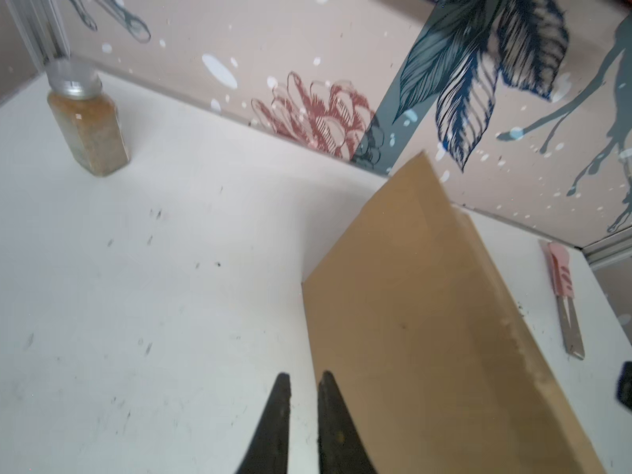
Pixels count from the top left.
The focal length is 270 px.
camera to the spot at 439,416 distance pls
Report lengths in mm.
158 mm.
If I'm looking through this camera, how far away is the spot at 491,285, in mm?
141 mm.
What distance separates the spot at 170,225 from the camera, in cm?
Roughly 33.3 cm from the viewpoint.
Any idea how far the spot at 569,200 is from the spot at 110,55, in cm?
I get 93.9 cm.
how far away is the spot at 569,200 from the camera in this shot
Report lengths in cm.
Depth: 60.2 cm.
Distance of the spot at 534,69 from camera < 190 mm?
No.
